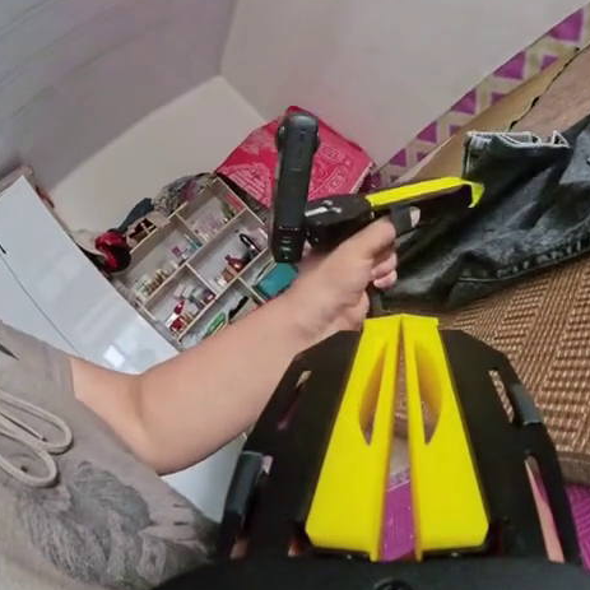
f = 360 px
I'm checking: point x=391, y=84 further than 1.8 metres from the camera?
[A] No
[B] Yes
[B]
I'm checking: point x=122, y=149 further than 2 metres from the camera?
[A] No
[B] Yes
[B]
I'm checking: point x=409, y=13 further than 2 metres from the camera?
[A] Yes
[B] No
[A]
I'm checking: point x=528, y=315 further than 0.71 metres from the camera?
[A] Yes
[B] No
[B]
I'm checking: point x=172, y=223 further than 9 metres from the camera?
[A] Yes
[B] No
[B]
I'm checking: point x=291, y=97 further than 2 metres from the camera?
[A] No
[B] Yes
[B]
